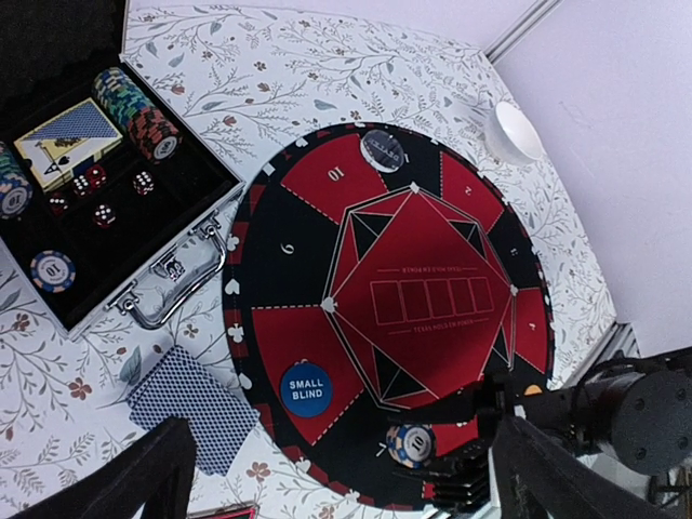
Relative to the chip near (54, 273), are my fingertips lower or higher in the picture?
The fingertips are lower in the picture.

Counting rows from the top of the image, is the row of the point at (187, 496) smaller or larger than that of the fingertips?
The row number is larger for the point at (187, 496).

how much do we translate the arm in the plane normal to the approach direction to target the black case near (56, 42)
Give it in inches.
The offset is 9.8 inches left and 6.3 inches up.

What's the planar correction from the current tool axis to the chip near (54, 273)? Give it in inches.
The sideways and vertical offset from the gripper's axis to the chip near (54, 273) is 9.0 inches left and 1.0 inches down.

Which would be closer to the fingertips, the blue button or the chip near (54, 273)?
The blue button is nearest.

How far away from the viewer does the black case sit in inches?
8.4 inches from the camera.

